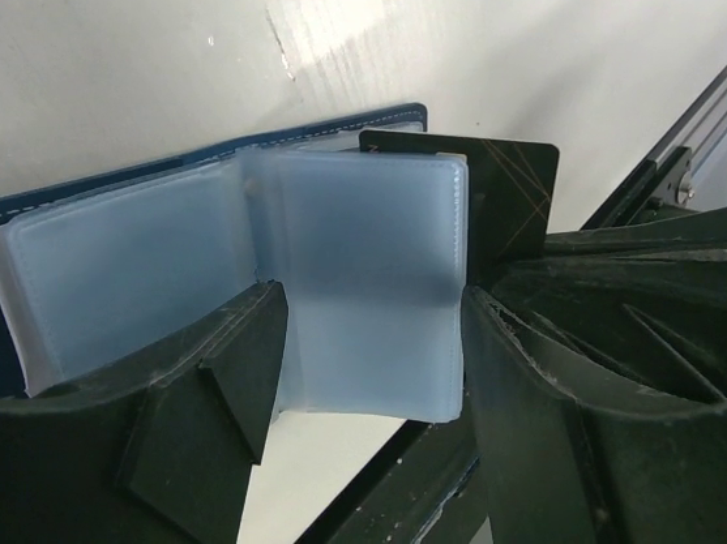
To get the black card seen at [509, 172] onto the wallet seen at [89, 269], is the required image direction down or up?
Down
Moving right, would the wallet seen at [89, 269] be retreating from the gripper? Return a boolean.
False
As pictured, are the gripper fingers to the right or the left of the black card seen at [509, 172]?
Left
